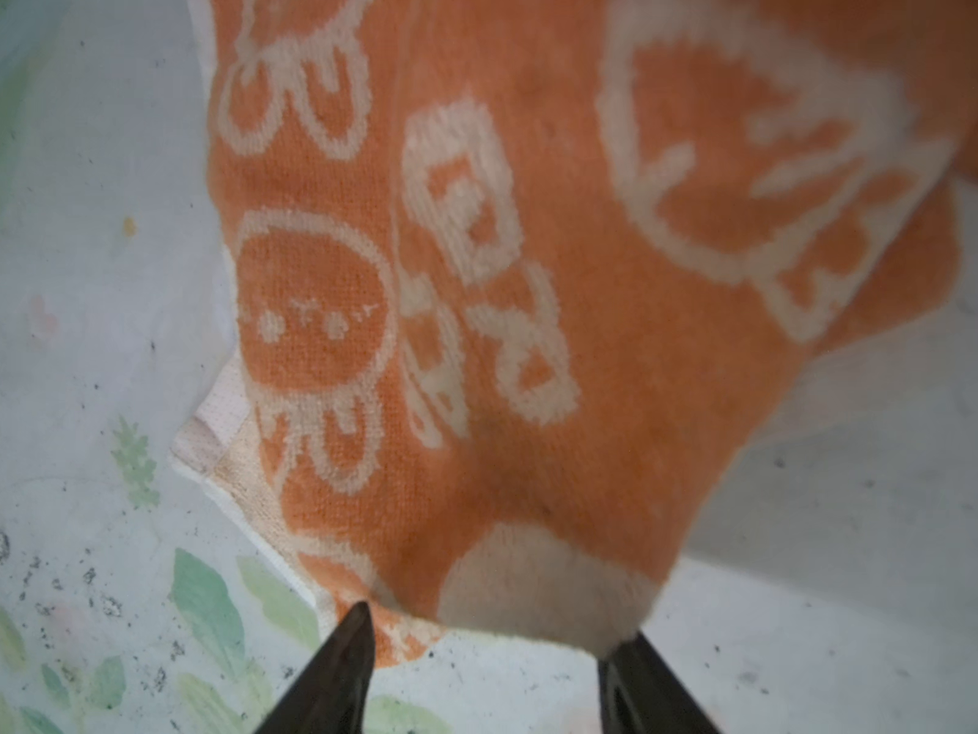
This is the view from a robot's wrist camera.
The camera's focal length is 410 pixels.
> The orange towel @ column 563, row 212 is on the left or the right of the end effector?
right
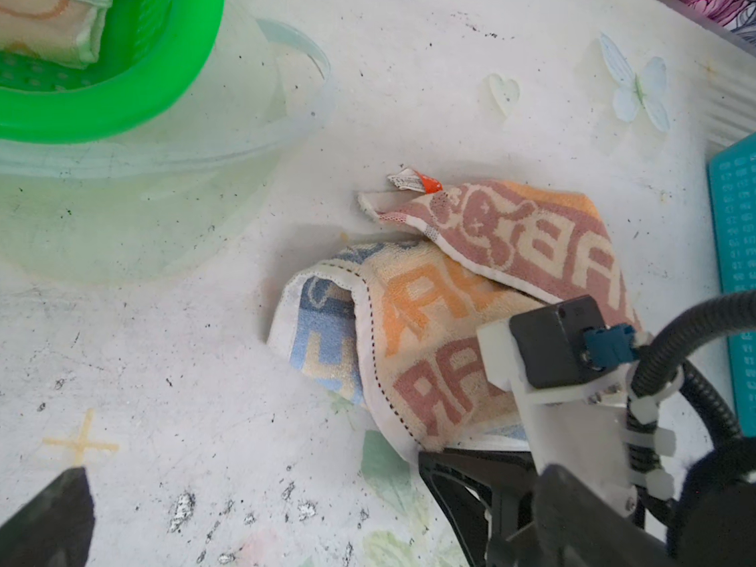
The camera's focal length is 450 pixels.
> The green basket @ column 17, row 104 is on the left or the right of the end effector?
left
